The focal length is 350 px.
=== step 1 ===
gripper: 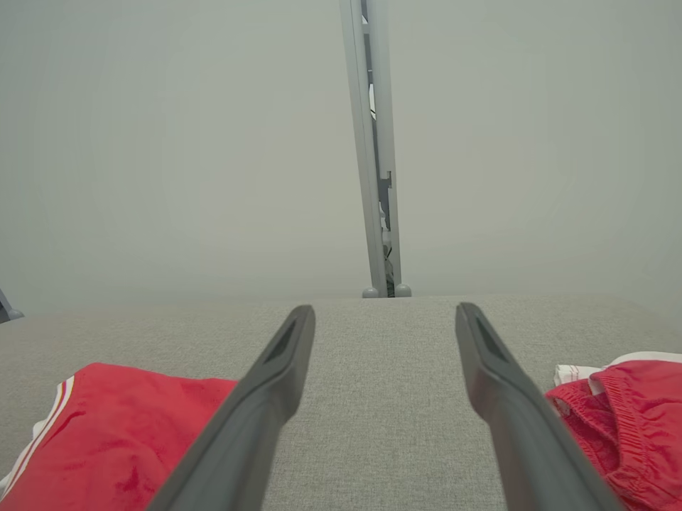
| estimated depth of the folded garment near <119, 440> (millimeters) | 273 |
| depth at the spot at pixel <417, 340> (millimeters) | 395 |
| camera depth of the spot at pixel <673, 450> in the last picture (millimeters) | 184 |
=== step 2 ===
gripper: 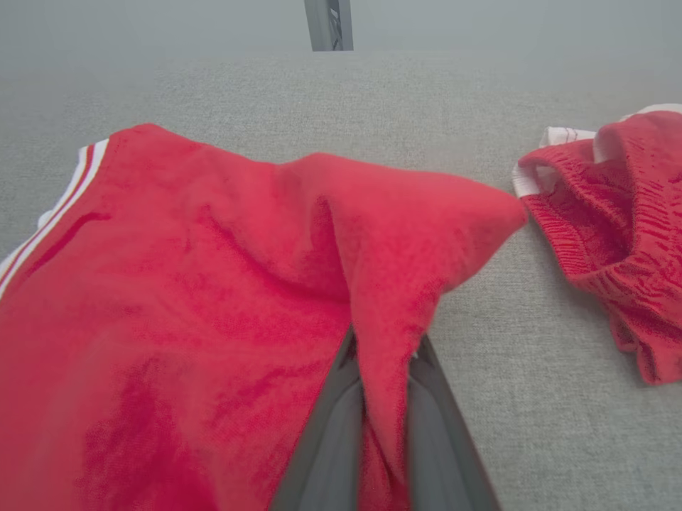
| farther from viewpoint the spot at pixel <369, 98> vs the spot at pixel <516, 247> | spot at pixel <369, 98> |
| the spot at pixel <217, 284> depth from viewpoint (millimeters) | 150 |
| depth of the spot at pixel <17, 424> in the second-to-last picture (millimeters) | 357 |
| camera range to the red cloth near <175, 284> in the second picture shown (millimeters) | 153 |
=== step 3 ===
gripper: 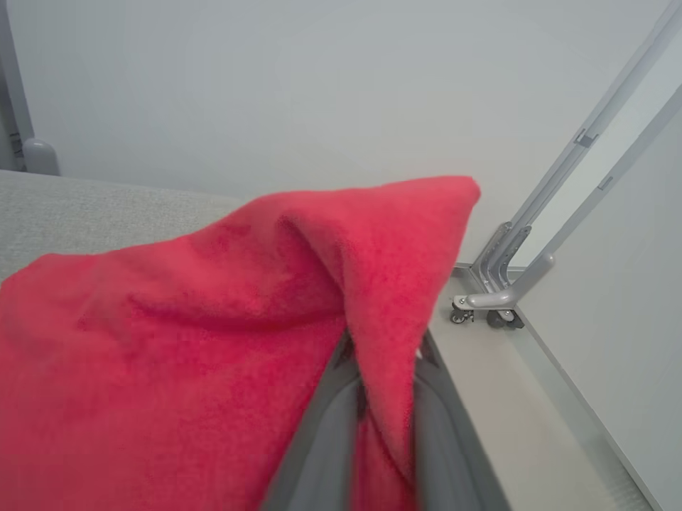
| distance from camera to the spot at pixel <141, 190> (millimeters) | 353 |
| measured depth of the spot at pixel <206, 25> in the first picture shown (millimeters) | 679 |
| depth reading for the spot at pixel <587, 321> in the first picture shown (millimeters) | 394 |
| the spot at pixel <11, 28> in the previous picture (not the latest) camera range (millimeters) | 648 |
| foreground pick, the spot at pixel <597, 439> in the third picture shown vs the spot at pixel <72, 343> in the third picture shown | spot at pixel <72, 343> in the third picture shown |
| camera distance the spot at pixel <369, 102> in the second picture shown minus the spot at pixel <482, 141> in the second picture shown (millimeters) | 44 |
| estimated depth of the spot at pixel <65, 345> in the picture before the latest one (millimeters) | 140 |
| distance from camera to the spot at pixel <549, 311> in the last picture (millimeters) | 746 |
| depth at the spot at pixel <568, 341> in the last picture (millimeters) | 695 |
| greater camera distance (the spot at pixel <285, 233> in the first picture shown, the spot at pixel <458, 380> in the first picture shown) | spot at pixel <285, 233> in the first picture shown |
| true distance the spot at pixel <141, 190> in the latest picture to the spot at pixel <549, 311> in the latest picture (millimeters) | 793 |
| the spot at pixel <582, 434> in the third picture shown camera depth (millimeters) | 675 |
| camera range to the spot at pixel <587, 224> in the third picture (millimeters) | 681 |
